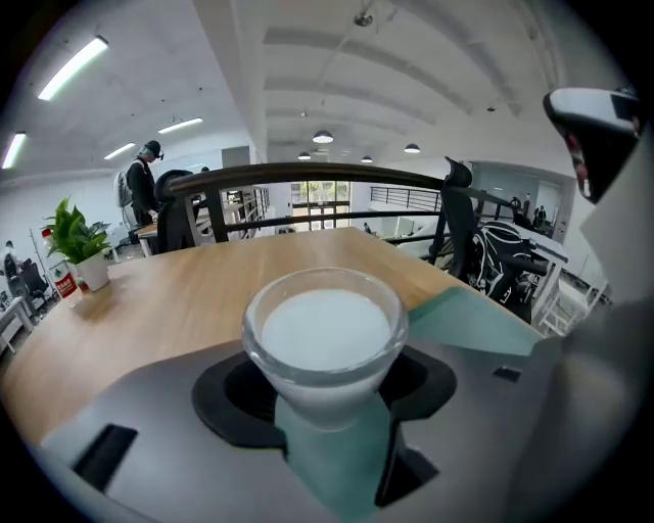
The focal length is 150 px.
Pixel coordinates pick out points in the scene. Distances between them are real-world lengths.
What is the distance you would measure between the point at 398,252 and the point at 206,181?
29.47 inches

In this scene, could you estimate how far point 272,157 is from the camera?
6465mm

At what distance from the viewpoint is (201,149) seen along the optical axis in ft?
11.46

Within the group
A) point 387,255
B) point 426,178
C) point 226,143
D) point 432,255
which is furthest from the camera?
point 226,143

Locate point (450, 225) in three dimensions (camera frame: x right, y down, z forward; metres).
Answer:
(0.677, -0.189, 0.709)

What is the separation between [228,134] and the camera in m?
3.57

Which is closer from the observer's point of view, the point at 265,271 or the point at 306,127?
the point at 265,271

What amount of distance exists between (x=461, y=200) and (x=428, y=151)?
21.795 feet

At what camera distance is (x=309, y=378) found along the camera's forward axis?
0.06 m

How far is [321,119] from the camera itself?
15.115 feet

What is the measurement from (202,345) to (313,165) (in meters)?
0.69

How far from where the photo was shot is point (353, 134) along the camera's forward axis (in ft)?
19.14

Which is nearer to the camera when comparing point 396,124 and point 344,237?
point 344,237

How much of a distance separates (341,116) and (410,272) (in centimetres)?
674.0

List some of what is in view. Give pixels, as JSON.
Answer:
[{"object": "teal dish", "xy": [471, 319]}, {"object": "cup", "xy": [325, 332]}]

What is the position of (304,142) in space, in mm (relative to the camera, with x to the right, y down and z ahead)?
(-1099, -5680, 6404)

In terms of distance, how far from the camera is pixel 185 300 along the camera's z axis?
0.22m

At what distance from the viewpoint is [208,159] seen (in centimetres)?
379.1
